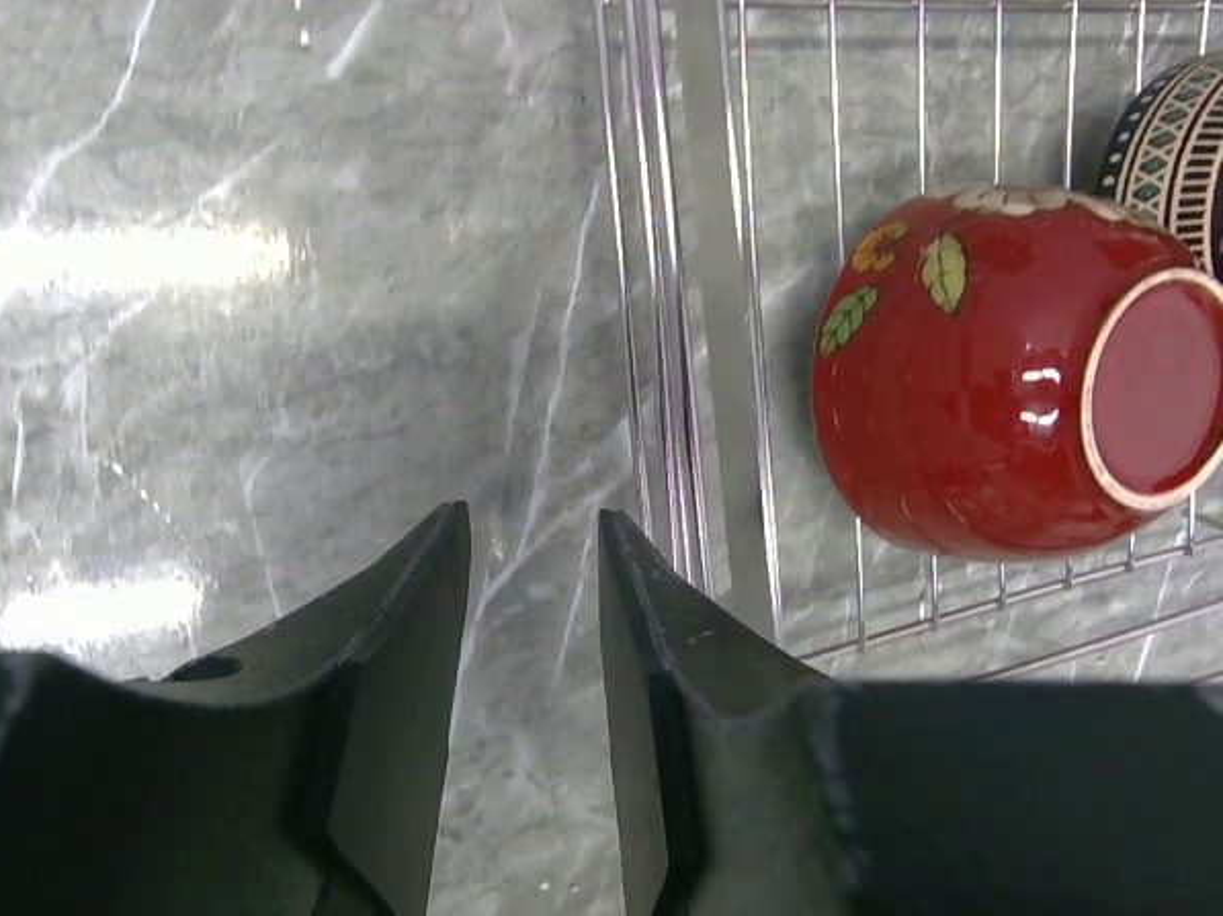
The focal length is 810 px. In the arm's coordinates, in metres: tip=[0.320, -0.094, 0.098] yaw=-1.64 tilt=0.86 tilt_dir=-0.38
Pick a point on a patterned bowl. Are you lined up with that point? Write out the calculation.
Patterned bowl: at (1162, 167)
Spot straight below the gripper: (444, 469)
Gap right in the image ≈ 0.208 m
Gap up in the image ≈ 0.093 m
Image right, in the arm's axes = (cos(yaw), sin(yaw)) = (cos(-1.64), sin(-1.64)) = (-0.069, -0.998)
Image up, in the arm's axes = (-sin(yaw), cos(yaw)) = (0.998, -0.069)
Move = gap right · image right + gap up · image up = 0.208 · (-0.069, -0.998) + 0.093 · (0.998, -0.069) = (0.078, -0.214) m
New position = tip + move = (0.320, -0.094) + (0.078, -0.214) = (0.398, -0.308) m
Length of the move = √(0.078² + (-0.214)²) = 0.228 m
Lined up (within 0.02 m)? 0.228 ≥ 0.02, so no
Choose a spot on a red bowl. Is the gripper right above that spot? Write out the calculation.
Red bowl: at (1021, 347)
Spot straight below the gripper: (444, 469)
Gap right in the image ≈ 0.121 m
Gap up in the image ≈ 0.035 m
Image right, in the arm's axes = (cos(yaw), sin(yaw)) = (cos(-1.64), sin(-1.64)) = (-0.069, -0.998)
Image up, in the arm's axes = (-sin(yaw), cos(yaw)) = (0.998, -0.069)
Move = gap right · image right + gap up · image up = 0.121 · (-0.069, -0.998) + 0.035 · (0.998, -0.069) = (0.027, -0.123) m
New position = tip + move = (0.320, -0.094) + (0.027, -0.123) = (0.347, -0.217) m
Length of the move = √(0.027² + (-0.123)²) = 0.126 m
Lined up (within 0.02 m)? 0.126 ≥ 0.02, so no
